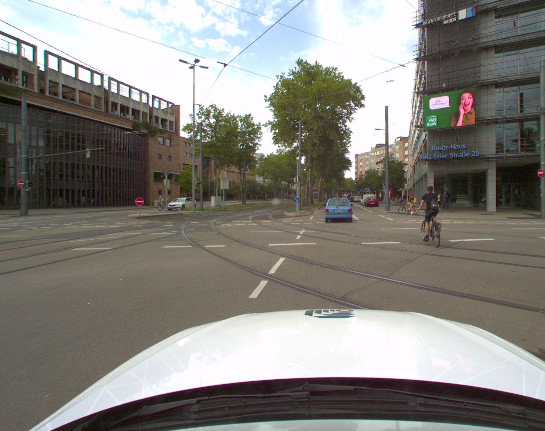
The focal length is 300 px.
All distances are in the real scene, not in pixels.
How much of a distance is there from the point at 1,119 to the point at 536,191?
5545 centimetres

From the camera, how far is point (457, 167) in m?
24.9

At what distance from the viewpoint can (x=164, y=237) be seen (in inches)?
510

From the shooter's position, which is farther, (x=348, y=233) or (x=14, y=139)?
(x=14, y=139)

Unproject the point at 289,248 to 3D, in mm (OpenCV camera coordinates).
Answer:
(591, 983, 9093)

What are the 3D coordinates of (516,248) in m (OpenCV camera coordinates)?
(6.98, 0.97, 7.47)

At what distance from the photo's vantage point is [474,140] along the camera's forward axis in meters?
23.8

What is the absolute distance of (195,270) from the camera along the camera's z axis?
6.91m

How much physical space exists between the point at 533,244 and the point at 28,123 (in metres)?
48.4

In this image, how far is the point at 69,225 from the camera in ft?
67.4

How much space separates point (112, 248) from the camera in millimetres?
10638

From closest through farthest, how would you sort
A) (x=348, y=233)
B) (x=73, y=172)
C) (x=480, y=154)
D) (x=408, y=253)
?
(x=408, y=253) → (x=348, y=233) → (x=480, y=154) → (x=73, y=172)

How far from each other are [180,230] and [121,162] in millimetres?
39220

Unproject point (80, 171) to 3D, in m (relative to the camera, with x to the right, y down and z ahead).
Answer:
(-24.27, -5.88, 43.74)

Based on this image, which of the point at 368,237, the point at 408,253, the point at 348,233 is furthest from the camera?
the point at 348,233

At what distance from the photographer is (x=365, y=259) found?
7.07 m

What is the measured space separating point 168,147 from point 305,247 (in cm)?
5769

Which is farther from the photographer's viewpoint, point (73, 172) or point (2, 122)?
point (73, 172)

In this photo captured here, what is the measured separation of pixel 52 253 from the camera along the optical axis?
10.0m

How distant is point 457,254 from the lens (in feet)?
23.8

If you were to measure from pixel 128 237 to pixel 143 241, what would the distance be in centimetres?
199

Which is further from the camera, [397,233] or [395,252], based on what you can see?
[397,233]

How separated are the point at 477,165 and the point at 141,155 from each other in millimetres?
51434
